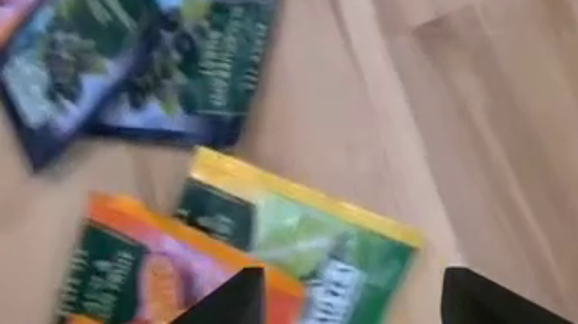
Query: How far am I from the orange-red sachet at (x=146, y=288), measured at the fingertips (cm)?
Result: 8.8
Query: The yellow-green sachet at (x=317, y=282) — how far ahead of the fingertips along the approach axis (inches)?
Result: 1.9
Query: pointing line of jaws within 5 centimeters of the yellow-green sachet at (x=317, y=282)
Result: yes
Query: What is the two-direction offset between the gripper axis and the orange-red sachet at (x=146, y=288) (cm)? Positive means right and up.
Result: -6.1, -3.2
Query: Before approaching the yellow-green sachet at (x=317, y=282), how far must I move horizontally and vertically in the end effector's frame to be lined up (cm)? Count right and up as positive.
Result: -0.9, -2.6
